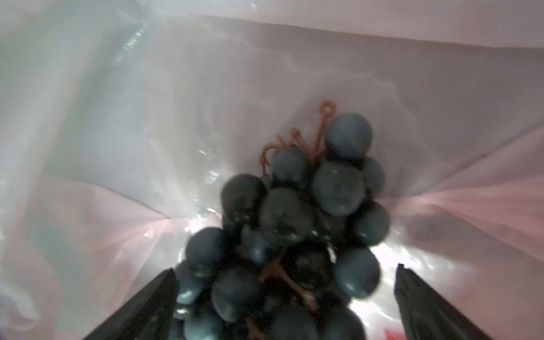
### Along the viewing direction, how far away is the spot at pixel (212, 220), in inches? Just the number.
5.8

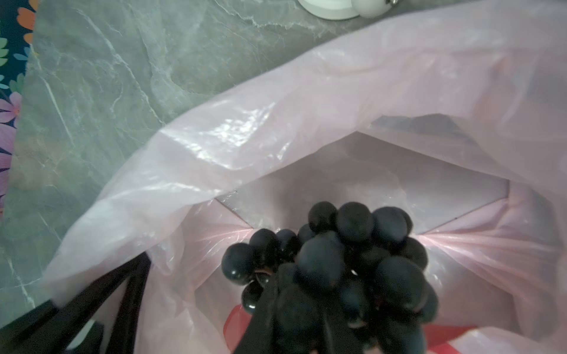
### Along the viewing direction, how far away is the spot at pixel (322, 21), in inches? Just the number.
8.0

